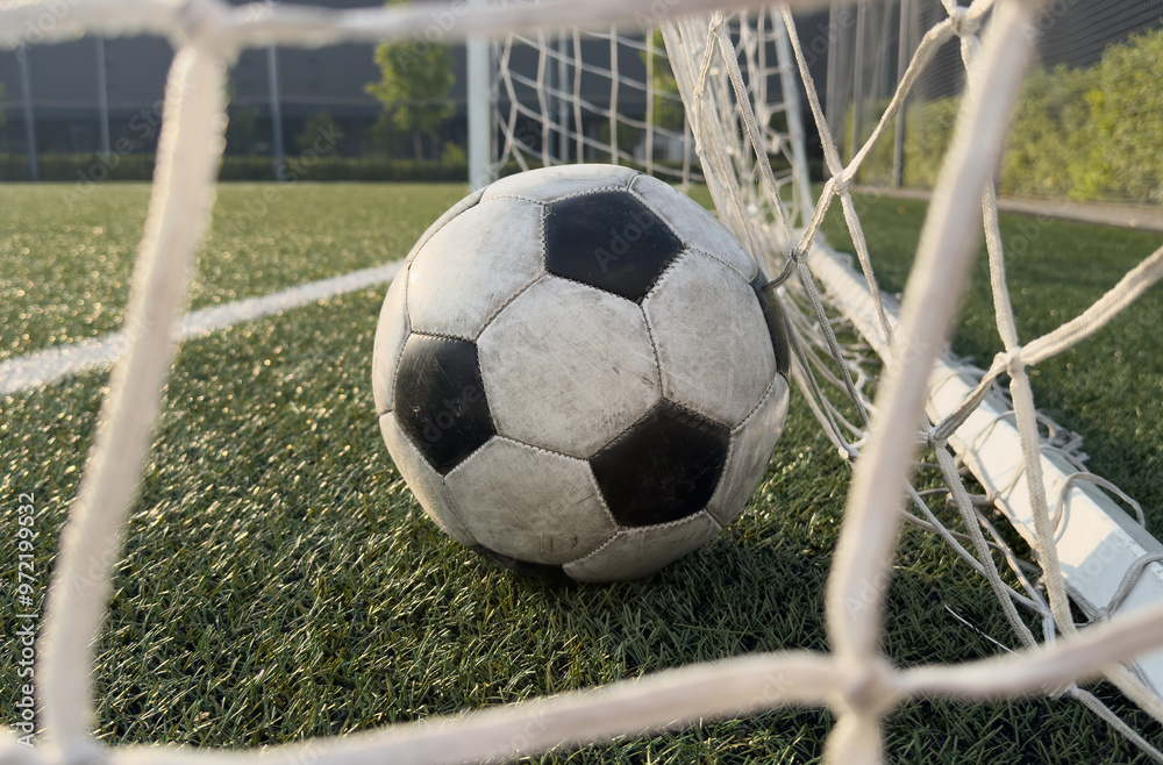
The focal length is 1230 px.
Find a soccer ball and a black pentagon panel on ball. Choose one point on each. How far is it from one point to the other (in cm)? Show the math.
Soccer ball: at (582, 374), depth ≈ 61.7 cm
Black pentagon panel on ball: at (608, 243), depth ≈ 64.2 cm
Offset across the image ≈ 7.0 cm
Depth offset = 64.2 - 61.7 = 2.5 cm
Distance = sqrt(offset across the image^2 + depth offset^2) = sqrt(7.0^2 + 2.5^2) = 7.4 cm
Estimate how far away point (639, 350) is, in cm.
62.2
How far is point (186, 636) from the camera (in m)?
0.654
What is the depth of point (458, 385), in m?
0.635
